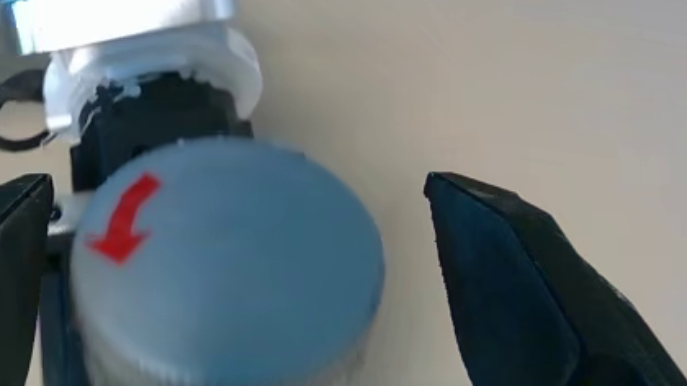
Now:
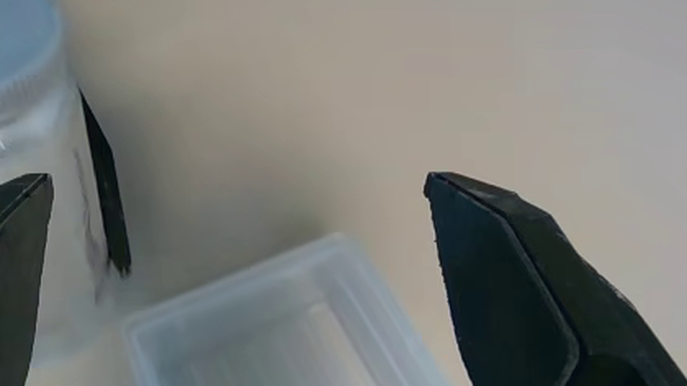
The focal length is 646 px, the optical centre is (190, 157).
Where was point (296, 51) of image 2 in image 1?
[520, 174]
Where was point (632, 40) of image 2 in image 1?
out of view
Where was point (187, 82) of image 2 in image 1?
[386, 180]
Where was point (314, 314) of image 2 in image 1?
out of view
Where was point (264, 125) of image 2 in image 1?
hidden
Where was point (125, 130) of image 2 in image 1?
hidden
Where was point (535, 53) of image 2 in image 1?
out of view
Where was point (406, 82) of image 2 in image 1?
[653, 247]
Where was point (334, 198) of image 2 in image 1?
hidden
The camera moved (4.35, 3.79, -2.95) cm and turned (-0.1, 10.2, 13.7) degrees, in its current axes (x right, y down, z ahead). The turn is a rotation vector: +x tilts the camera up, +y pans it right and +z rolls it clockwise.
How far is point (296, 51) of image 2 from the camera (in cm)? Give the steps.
Same point in image 1: (520, 174)
Lens distortion: small
With the camera's turn undone = (520, 174) rotated by (0.1, -10.2, -13.7) degrees = (382, 112)
Disparity in x = 382 - 296 = 86 px
Pixels from centre = 382 - 190 = 192 px
Depth = (focal length · move right - pixels from centre · move ahead) / disparity = (646 · 4.35 - 192 · (-2.95)) / 86 = (2810.1 - (-566.4)) / 86 = 3376.5 / 86 = 39.3 cm
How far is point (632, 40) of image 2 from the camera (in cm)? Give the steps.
Same point in image 1: out of view, so can't triangulate
Estimated depth ≈ 36.6 cm
